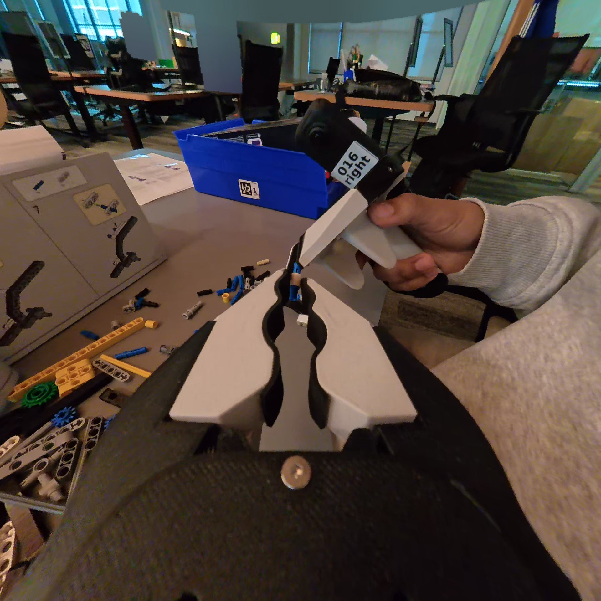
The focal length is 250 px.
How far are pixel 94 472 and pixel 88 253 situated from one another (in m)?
0.274

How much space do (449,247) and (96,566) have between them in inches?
10.53

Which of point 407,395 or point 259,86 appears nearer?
point 407,395

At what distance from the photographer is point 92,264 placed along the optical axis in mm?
257

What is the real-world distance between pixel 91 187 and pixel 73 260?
0.075 m

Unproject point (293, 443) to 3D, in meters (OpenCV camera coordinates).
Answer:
(-0.005, 0.101, 0.178)

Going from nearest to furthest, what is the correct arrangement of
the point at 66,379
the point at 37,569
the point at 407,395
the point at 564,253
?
the point at 37,569 < the point at 407,395 < the point at 66,379 < the point at 564,253

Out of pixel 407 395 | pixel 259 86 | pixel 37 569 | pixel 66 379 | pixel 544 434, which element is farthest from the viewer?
pixel 259 86

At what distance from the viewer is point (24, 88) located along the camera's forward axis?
8.514 ft

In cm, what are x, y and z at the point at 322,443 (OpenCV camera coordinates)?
(1.5, 10.1, 17.9)

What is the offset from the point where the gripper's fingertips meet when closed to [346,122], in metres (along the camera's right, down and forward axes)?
(0.041, -0.142, 0.069)

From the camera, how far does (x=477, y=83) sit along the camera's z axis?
4.072 metres

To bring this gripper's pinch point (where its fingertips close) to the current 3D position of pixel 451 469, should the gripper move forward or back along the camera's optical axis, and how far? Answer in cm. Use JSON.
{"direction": "back", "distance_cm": 9.8}

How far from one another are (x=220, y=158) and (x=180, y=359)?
45.1cm

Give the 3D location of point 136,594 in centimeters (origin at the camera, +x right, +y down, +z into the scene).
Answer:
(-2.4, 4.3, 3.7)

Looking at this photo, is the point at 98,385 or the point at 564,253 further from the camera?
the point at 564,253

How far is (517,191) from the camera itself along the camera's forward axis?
2.708m

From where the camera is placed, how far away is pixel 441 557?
0.132 ft

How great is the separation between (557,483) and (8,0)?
8.140 metres

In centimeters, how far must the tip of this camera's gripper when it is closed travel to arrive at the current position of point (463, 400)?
13.3

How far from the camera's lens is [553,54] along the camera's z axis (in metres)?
1.487

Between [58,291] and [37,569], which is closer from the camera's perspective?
[37,569]

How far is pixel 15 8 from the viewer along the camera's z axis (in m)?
4.240

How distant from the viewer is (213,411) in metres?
0.065

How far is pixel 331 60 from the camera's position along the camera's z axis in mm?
3378

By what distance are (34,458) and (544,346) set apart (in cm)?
35.5

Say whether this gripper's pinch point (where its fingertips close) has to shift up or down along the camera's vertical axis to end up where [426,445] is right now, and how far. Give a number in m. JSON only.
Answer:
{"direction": "down", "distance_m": 0.048}
